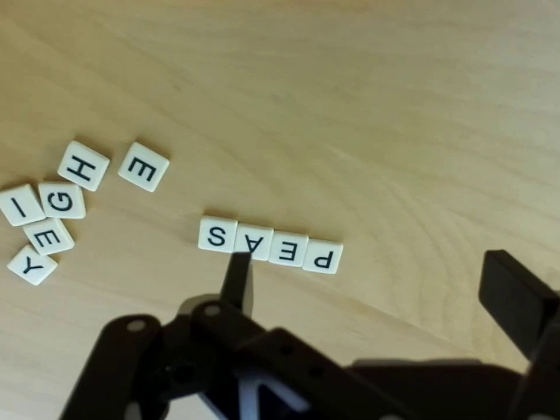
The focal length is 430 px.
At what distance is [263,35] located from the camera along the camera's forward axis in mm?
178

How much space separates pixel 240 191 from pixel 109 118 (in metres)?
0.068

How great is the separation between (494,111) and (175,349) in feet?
0.550

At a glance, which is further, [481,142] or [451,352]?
[451,352]

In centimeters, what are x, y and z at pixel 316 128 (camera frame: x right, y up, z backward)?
(1.7, 3.8, -19.8)

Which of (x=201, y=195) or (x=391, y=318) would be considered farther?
(x=391, y=318)

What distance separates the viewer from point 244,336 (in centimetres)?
10.1

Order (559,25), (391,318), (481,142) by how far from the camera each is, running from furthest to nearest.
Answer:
(391,318) > (481,142) > (559,25)

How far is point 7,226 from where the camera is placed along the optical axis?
0.223 metres

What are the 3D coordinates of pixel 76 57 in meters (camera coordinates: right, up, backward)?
(-0.086, 0.065, -0.183)

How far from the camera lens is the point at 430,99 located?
190 millimetres

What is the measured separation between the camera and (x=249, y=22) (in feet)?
0.577

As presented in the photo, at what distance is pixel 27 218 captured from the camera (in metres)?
0.214

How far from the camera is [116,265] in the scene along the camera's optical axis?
0.769 feet

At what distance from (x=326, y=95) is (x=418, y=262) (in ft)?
0.347

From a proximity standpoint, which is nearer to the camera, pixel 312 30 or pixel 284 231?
pixel 312 30

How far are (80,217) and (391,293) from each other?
171mm

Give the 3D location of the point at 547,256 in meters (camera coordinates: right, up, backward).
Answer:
(0.144, -0.025, -0.227)

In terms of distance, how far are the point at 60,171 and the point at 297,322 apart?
0.151 meters

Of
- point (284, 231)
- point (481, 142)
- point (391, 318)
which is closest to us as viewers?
point (481, 142)

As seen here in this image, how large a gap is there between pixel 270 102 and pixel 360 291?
0.119 meters

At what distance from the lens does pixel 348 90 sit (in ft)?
0.620

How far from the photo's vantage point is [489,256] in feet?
0.502
